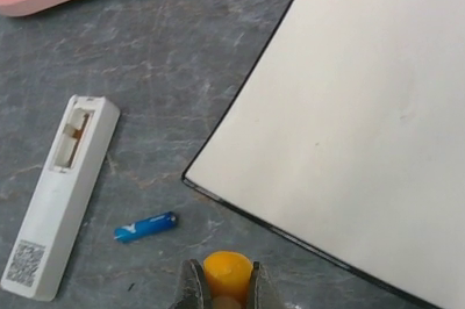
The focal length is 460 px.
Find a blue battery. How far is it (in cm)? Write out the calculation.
Location: (145, 225)
Edge pixels: (115, 236), (177, 218)
Span in pixels = √((177 - 115)² + (236 - 218)²) = 65 px
True span ≈ 4.3 cm
Distance = focal length × true span / span in pixels = 460 × 4.3 / 65 = 30.4 cm
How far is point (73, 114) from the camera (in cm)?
33.0
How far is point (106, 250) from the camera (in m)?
0.31
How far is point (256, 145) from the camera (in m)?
0.27
